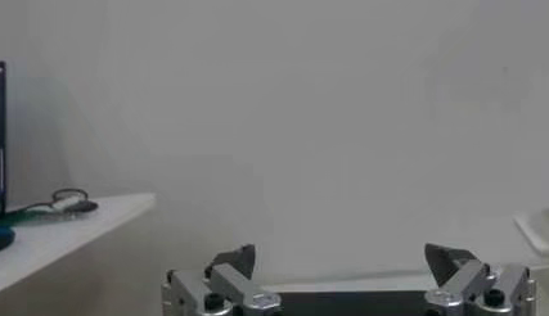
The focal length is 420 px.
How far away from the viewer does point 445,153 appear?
2.187 ft

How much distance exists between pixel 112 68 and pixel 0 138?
0.724 ft

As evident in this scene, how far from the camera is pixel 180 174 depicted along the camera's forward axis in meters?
0.802

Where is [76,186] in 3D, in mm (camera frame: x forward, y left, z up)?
(866, 383, -56)

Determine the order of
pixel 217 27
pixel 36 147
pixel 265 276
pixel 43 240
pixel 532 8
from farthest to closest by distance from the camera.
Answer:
pixel 36 147 → pixel 265 276 → pixel 217 27 → pixel 532 8 → pixel 43 240

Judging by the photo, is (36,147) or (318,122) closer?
(318,122)

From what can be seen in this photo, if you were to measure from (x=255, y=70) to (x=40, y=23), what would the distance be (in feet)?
1.401

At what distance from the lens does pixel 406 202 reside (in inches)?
27.47

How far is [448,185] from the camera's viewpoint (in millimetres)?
674

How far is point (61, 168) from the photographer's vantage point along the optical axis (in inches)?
34.21

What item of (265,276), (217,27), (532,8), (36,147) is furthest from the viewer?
(36,147)

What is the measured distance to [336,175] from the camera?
72.3cm

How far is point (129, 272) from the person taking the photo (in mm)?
862

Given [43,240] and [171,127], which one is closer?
[43,240]

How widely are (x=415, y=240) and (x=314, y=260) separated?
183 millimetres

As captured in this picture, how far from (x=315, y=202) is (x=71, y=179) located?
19.08 inches

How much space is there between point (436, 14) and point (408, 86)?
11.9cm

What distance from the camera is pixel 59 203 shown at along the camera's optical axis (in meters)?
0.645

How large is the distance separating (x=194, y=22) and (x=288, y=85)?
199 mm

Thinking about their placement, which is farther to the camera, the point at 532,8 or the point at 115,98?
the point at 115,98

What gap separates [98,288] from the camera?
2.904 ft

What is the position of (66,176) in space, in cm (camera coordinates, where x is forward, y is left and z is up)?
(86.9, 40.4, -3.6)

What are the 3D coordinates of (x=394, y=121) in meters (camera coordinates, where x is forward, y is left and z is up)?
(0.680, -0.198, 0.060)
